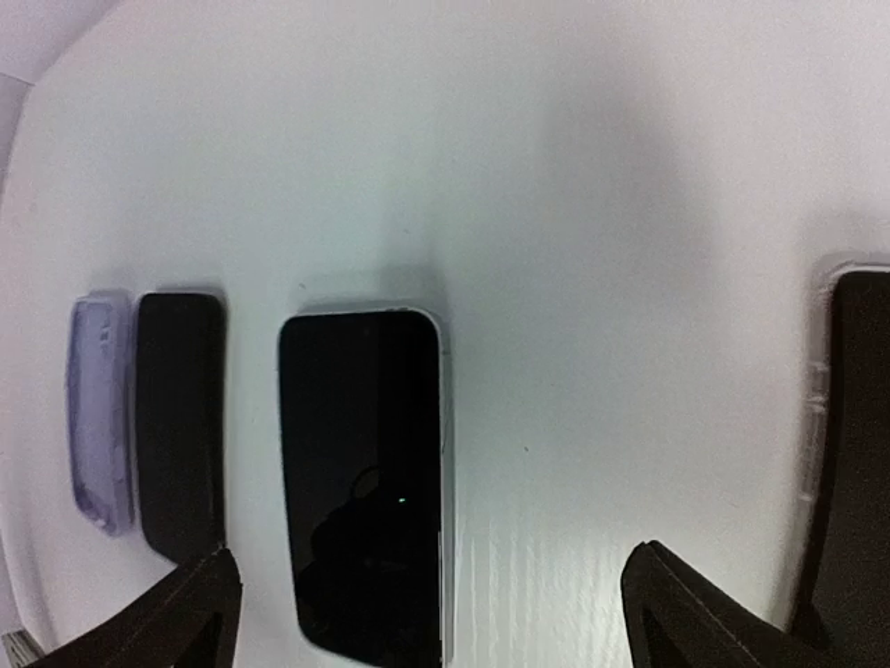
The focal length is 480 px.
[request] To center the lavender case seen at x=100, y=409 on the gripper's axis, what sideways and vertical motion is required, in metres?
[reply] In the end effector's frame, pointing the fingers straight at the lavender case seen at x=100, y=409 calls for a shift of 0.211 metres to the left and 0.067 metres down.
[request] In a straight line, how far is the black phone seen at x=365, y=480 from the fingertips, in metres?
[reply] The separation between the fingertips and the black phone seen at x=365, y=480 measures 0.080 metres.
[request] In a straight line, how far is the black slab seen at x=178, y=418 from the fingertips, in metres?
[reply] The separation between the fingertips and the black slab seen at x=178, y=418 measures 0.178 metres.
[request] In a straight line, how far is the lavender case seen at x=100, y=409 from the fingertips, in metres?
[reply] The separation between the fingertips and the lavender case seen at x=100, y=409 measures 0.266 metres.
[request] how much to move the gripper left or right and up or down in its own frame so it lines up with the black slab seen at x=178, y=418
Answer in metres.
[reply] The sideways and vertical offset from the gripper's axis to the black slab seen at x=178, y=418 is 0.127 metres to the left and 0.045 metres down.
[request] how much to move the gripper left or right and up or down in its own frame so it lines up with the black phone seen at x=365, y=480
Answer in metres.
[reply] The alignment correction needed for the black phone seen at x=365, y=480 in the gripper's frame is 0.024 metres to the left and 0.035 metres down.
